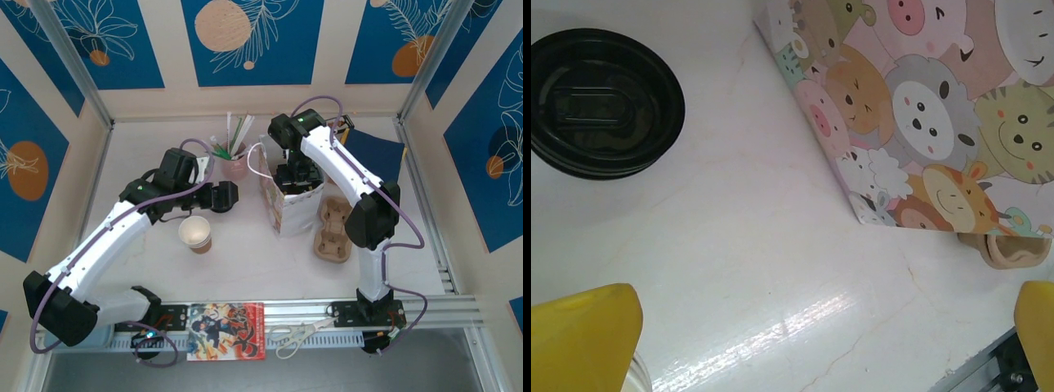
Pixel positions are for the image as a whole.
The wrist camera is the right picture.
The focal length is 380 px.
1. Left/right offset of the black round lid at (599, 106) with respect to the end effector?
Left: 0.140 m
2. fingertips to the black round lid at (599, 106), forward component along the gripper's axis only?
0.153 m
